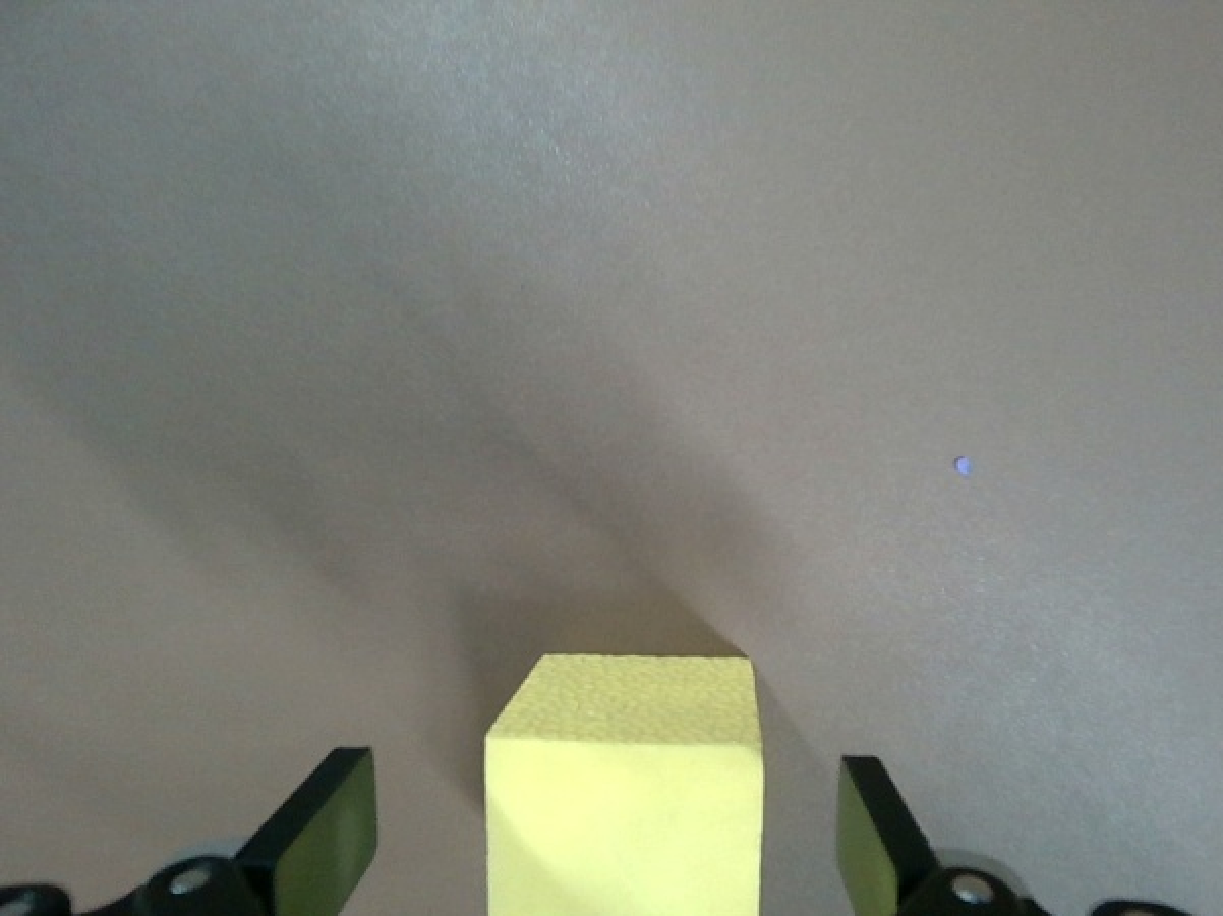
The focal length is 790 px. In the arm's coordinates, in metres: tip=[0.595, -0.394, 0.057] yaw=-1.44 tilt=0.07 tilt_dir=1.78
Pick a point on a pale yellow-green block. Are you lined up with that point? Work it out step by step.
Pale yellow-green block: at (621, 762)
Going straight down, the gripper lands at: (608, 792)
Error right in the picture ≈ 0.003 m
Error up in the picture ≈ 0.007 m
Picture right, in the arm's axes = (cos(yaw), sin(yaw)) = (cos(-1.44), sin(-1.44)) = (0.130, -0.991)
Picture up, in the arm's axes = (-sin(yaw), cos(yaw)) = (0.991, 0.130)
Move = error right · picture right + error up · picture up = 0.003 · (0.130, -0.991) + 0.007 · (0.991, 0.130) = (0.007, -0.002) m
Goal = tip + move = (0.595, -0.394) + (0.007, -0.002) = (0.602, -0.396) m
Length of the move = √(0.007² + (-0.002)²) = 0.007 m
Lined up (within 0.02 m)? 0.007 < 0.02, so yes
